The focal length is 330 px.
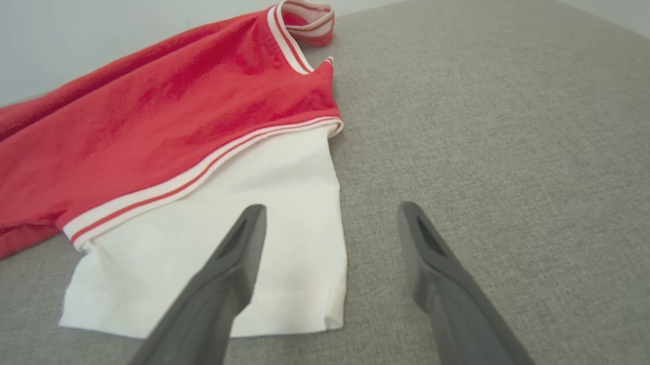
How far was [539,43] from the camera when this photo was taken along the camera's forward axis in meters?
0.25

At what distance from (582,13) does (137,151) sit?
0.39m

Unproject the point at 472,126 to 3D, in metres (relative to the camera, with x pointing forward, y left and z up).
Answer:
(0.194, -0.089, 0.033)

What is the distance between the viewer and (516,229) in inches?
5.73

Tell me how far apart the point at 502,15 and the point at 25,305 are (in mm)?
421

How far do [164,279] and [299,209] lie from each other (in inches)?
2.91

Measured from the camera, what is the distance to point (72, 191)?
20.8 centimetres

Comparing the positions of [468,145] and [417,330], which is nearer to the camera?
[417,330]

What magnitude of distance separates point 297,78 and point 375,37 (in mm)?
118

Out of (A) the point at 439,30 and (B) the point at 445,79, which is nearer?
(B) the point at 445,79

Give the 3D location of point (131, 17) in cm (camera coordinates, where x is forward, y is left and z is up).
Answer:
(56.7, 31.7, 27.1)

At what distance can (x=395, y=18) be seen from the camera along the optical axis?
35.2 centimetres

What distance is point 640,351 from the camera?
104 mm

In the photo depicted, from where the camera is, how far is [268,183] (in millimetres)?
187

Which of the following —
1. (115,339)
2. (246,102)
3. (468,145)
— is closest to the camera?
(115,339)

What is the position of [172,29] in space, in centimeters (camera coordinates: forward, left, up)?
(58.1, 25.5, 25.7)

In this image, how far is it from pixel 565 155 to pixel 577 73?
0.291ft

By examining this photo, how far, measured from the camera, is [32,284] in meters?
0.18

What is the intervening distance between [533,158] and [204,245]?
17.8cm

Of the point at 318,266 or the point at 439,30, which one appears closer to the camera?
the point at 318,266

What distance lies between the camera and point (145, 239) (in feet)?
0.58

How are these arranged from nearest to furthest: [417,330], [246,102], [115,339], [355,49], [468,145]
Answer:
[417,330] < [115,339] < [468,145] < [246,102] < [355,49]

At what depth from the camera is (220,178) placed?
195 millimetres
